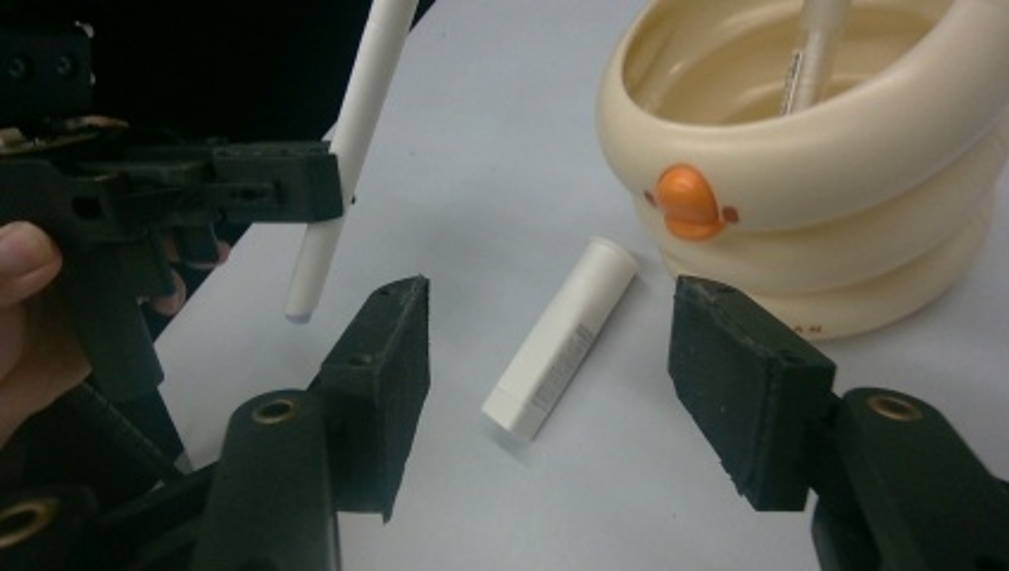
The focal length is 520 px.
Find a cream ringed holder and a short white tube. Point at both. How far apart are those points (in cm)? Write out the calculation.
Cream ringed holder: pixel (822, 189), depth: about 11.4 cm
Short white tube: pixel (567, 336), depth: about 20.9 cm
Gap in the image plane: about 6.1 cm
Depth gap = 20.9 - 11.4 = 9.5 cm
Straight-line distance = sqrt(gap in the image plane^2 + depth gap^2) = sqrt(6.1^2 + 9.5^2) = 11.3 cm
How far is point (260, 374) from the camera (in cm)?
34.9
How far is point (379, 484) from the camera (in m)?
0.070
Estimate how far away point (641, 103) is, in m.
0.175
